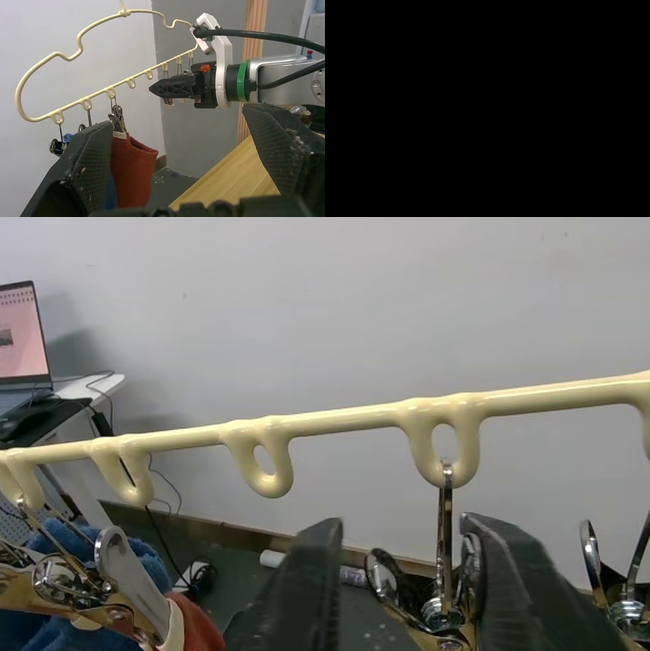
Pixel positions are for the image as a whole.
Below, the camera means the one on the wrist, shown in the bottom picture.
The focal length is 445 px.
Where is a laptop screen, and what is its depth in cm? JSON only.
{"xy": [17, 329], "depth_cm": 95.2}
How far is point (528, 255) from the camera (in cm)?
66.5
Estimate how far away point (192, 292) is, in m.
0.888
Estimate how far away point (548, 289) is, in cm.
68.0
